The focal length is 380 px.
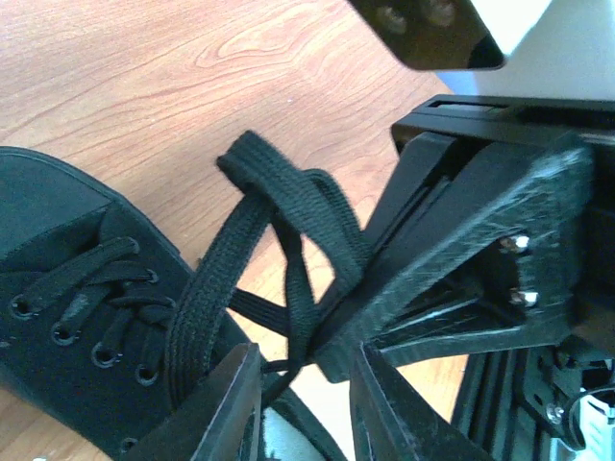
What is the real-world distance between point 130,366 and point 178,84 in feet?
0.690

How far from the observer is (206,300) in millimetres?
86

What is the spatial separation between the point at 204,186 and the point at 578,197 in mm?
205

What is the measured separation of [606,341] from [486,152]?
0.220ft

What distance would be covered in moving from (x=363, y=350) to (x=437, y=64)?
0.082 m

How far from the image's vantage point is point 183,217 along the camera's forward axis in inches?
9.04

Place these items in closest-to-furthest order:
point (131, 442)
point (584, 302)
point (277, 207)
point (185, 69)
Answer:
point (277, 207) < point (584, 302) < point (131, 442) < point (185, 69)

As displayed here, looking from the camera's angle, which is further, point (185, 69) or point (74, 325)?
point (185, 69)

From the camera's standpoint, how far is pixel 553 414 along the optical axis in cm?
30.3

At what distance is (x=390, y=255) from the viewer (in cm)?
10.4

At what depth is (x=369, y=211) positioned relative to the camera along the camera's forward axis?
317 mm

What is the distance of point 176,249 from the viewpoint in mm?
201

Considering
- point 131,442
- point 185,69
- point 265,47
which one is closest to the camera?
point 131,442

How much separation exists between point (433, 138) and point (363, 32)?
0.400 m

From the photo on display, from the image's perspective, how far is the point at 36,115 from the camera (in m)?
0.211

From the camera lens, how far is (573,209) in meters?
0.095

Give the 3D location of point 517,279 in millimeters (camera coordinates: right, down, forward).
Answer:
(60, 13, 104)

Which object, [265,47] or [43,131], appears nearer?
[43,131]

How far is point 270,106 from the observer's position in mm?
313

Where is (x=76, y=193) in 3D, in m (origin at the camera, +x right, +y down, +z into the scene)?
(-0.100, -0.017, 0.164)

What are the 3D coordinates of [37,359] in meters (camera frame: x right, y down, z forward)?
(-0.093, 0.045, 0.130)

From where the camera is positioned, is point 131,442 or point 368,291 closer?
point 368,291

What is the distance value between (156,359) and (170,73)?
216 mm
